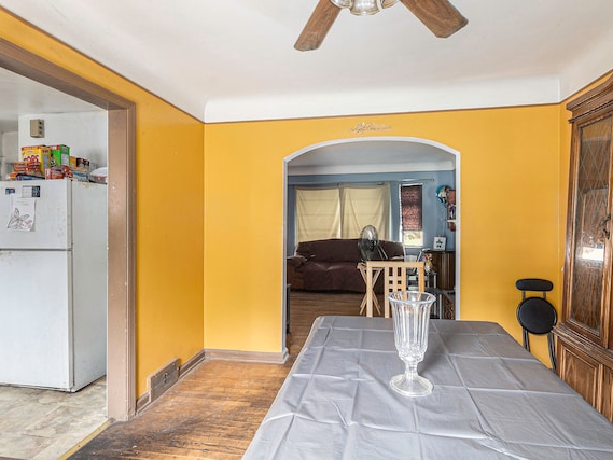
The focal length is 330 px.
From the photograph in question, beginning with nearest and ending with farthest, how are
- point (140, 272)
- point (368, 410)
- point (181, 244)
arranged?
point (368, 410) → point (140, 272) → point (181, 244)

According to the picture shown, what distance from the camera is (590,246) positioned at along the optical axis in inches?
64.8

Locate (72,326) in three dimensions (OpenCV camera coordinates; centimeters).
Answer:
(-168, 70, 241)

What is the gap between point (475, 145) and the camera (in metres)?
2.63

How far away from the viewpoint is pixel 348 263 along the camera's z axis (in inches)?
253

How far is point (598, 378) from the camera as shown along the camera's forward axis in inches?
60.0

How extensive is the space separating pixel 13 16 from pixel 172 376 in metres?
2.32

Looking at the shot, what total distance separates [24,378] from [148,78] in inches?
92.5

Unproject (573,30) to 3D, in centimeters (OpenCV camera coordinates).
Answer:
(149, -111, 186)

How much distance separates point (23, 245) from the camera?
2427 mm

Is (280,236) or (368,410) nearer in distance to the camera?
(368,410)

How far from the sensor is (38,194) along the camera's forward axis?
2394mm

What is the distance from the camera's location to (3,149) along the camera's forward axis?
3865 mm

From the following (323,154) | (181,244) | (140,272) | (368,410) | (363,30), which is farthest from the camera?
(323,154)

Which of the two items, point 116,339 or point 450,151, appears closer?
point 116,339

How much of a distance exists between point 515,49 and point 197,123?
2.41 m

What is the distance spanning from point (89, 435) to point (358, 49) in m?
2.80

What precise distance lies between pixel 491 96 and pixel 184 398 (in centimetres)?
321

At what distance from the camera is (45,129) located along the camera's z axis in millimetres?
3043

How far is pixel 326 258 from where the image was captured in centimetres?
678

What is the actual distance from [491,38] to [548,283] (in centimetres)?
163

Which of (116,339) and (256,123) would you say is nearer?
(116,339)

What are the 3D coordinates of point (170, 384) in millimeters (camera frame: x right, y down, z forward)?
(-1021, 1159, 2518)
